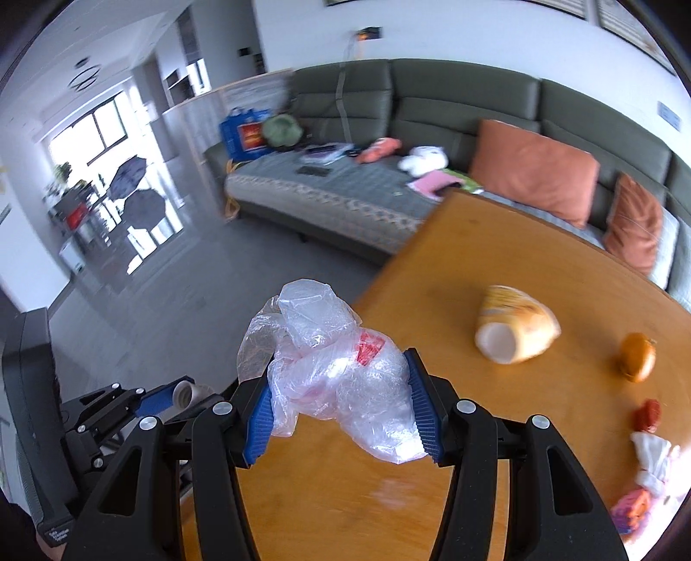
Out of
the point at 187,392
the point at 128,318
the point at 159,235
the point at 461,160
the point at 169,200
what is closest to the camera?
the point at 187,392

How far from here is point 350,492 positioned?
17.7 centimetres

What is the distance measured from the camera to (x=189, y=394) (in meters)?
0.161

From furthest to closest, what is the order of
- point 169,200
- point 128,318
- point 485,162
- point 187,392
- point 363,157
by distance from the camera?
1. point 169,200
2. point 128,318
3. point 363,157
4. point 485,162
5. point 187,392

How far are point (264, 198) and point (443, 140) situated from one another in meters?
0.929

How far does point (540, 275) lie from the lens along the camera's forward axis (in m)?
0.298

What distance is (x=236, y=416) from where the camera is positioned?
70 mm

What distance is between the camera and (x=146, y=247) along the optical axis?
1906 millimetres

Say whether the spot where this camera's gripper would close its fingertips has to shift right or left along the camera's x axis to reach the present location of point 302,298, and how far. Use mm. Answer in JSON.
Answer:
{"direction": "left", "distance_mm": 20}

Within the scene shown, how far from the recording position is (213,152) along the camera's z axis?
4.494 ft

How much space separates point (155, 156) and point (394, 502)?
5.489 metres

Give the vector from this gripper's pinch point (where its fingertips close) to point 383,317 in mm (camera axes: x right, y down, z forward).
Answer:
(41, -7, 163)

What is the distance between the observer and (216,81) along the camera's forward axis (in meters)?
2.091

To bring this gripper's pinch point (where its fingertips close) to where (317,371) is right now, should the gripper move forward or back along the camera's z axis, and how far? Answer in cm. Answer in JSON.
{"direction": "back", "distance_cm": 3.2}

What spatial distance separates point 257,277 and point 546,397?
137.3 centimetres

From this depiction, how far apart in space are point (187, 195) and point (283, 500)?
10.309 ft

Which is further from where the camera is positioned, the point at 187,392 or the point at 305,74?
the point at 305,74

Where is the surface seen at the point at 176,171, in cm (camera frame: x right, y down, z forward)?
(-270.2, -190.9, 330.4)

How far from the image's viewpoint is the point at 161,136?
3366mm

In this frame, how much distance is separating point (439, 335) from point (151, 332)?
1553 mm

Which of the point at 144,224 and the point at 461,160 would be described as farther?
the point at 144,224

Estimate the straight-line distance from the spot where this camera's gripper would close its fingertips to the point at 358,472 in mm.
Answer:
133

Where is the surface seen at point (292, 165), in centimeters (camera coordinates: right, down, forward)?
(-27.7, -65.4, 125.4)

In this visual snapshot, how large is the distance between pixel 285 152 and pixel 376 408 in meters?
1.665

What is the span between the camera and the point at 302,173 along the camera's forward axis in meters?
1.172

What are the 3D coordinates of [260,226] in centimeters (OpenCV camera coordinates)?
(-57.1, -43.5, 169.4)
